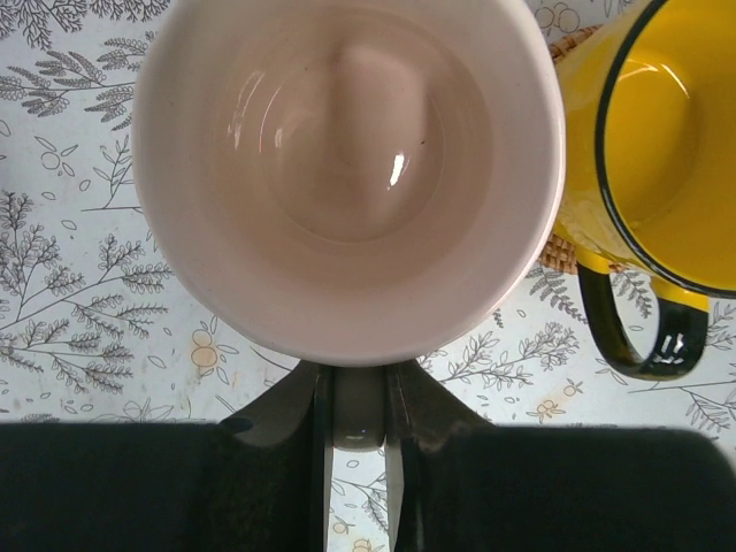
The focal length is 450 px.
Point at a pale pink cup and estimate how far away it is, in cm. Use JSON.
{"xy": [346, 173], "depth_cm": 12.4}
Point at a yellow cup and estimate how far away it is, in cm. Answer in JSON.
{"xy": [667, 138], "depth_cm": 18.4}
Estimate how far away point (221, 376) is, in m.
0.224
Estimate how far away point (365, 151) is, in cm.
12.3
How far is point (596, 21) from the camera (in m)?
0.186
